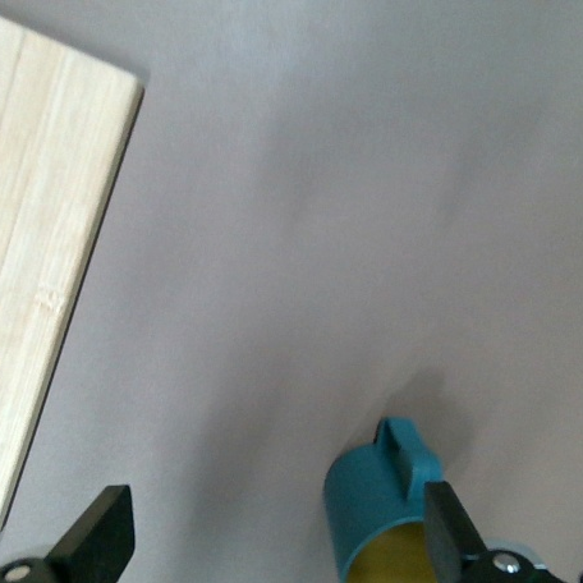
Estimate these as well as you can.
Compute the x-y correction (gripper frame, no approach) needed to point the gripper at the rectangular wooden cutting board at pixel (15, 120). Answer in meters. The gripper should go 0.155 m to the left and 0.152 m up.
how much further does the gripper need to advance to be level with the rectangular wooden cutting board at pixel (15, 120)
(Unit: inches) Looks like 5.2 in.
